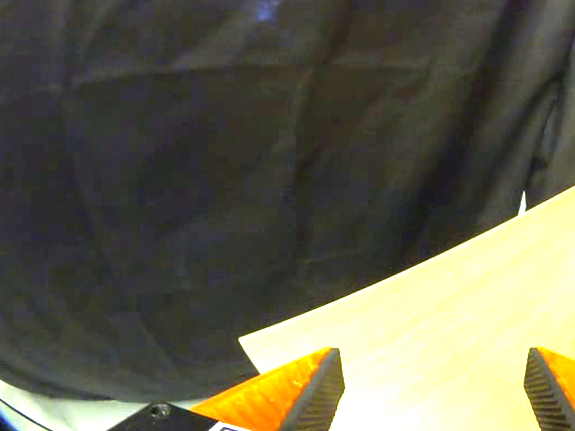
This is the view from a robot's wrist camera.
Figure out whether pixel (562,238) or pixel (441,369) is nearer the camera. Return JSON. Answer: {"result": "pixel (441,369)"}
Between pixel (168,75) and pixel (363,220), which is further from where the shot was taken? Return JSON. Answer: {"result": "pixel (363,220)"}
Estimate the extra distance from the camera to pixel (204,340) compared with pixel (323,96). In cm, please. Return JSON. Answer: {"result_cm": 17}
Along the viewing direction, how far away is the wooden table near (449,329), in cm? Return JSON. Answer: {"result_cm": 30}
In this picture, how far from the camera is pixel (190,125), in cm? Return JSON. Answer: {"result_cm": 39}
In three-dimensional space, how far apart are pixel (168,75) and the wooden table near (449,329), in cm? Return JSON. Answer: {"result_cm": 42}
